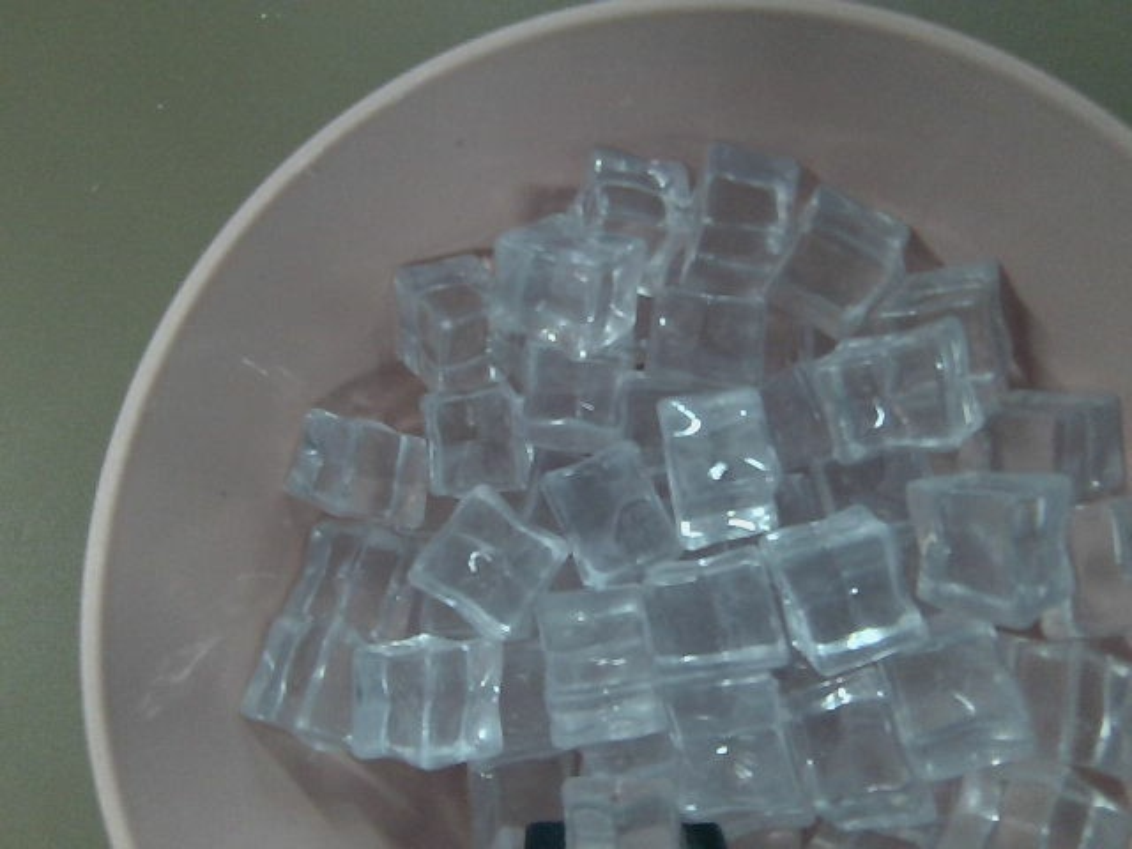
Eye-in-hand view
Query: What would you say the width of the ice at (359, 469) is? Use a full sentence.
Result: The ice at (359, 469) is roughly 2.7 centimeters across.
